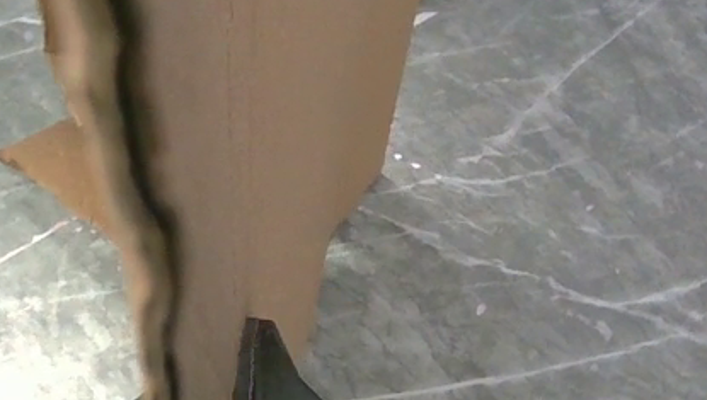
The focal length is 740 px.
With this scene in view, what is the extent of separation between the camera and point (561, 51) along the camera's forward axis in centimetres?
42.0

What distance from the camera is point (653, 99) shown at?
0.40 meters

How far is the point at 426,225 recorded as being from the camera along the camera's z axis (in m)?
0.38

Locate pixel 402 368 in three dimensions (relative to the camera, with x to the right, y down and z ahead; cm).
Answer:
(2.2, 7.8, 34.3)

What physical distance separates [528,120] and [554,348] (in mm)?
124

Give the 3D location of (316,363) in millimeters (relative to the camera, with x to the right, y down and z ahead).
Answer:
(-18, 78, 347)

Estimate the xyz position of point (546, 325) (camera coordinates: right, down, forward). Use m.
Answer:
(0.087, 0.058, 0.348)

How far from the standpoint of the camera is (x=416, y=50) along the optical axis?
429 millimetres

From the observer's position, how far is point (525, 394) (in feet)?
1.09

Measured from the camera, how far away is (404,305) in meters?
0.36

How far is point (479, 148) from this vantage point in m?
0.40

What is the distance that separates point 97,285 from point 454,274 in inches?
7.21

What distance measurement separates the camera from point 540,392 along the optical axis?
1.094 feet

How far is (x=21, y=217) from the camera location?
400 millimetres

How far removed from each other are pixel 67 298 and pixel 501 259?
0.731ft

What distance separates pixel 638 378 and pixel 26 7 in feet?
1.39

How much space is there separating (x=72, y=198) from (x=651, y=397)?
0.30 meters
